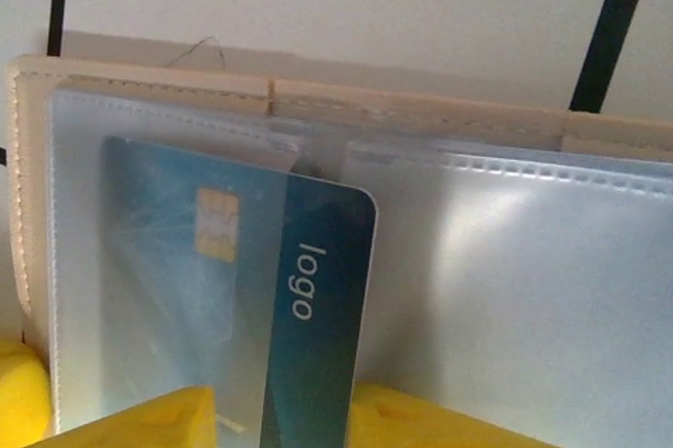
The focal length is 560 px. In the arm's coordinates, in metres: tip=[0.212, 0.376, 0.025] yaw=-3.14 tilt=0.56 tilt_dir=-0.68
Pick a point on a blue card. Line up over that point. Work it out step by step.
Blue card: at (235, 290)
Where the gripper would land: (273, 415)
Offset right in the image: about -0.006 m
Offset up in the image: about 0.021 m
Image right, in the arm's axes = (cos(yaw), sin(yaw)) = (cos(-3.14), sin(-3.14)) = (-1.000, -0.002)
Image up, in the arm's axes = (-sin(yaw), cos(yaw)) = (0.002, -1.000)
Move = offset right * image right + offset up * image up = -0.006 * (-1.000, -0.002) + 0.021 * (0.002, -1.000) = (0.006, -0.021) m
New position = tip + move = (0.212, 0.376) + (0.006, -0.021) = (0.218, 0.355) m
Distance to move = sqrt(0.006^2 + (-0.021)^2) = 0.022 m
Lined up already (within 0.02 m)? 0.022 >= 0.02, so no
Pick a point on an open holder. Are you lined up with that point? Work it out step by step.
Open holder: at (150, 92)
Where the gripper would land: (273, 415)
Offset right in the image: about -0.027 m
Offset up in the image: about 0.055 m
Image right, in the arm's axes = (cos(yaw), sin(yaw)) = (cos(-3.14), sin(-3.14)) = (-1.000, -0.002)
Image up, in the arm's axes = (-sin(yaw), cos(yaw)) = (0.002, -1.000)
Move = offset right * image right + offset up * image up = -0.027 * (-1.000, -0.002) + 0.055 * (0.002, -1.000) = (0.027, -0.055) m
New position = tip + move = (0.212, 0.376) + (0.027, -0.055) = (0.239, 0.321) m
Distance to move = sqrt(0.027^2 + (-0.055)^2) = 0.061 m
Lined up (within 0.02 m)? 0.061 >= 0.02, so no
